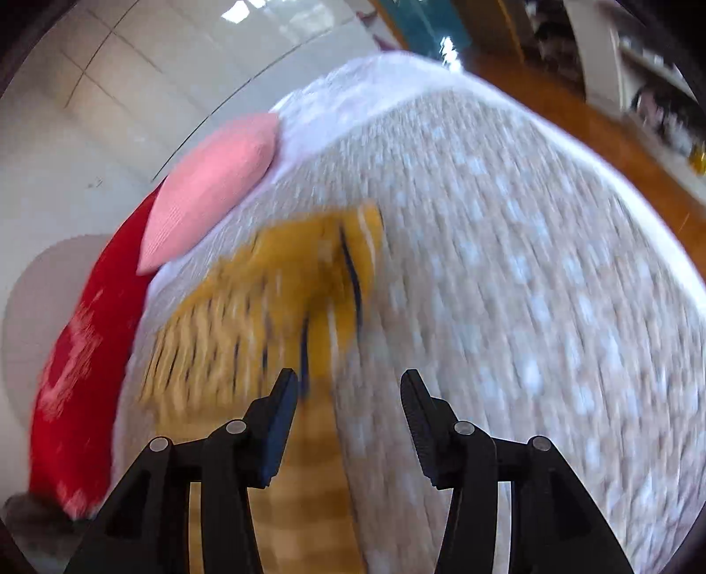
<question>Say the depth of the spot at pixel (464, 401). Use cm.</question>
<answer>approx. 11.8 centimetres</answer>
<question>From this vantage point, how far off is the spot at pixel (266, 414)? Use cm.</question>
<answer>approx. 8.4 centimetres</answer>
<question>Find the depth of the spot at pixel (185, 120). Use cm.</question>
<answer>approx. 142.4 centimetres</answer>
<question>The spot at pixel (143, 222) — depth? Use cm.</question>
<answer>approx. 72.9 centimetres</answer>
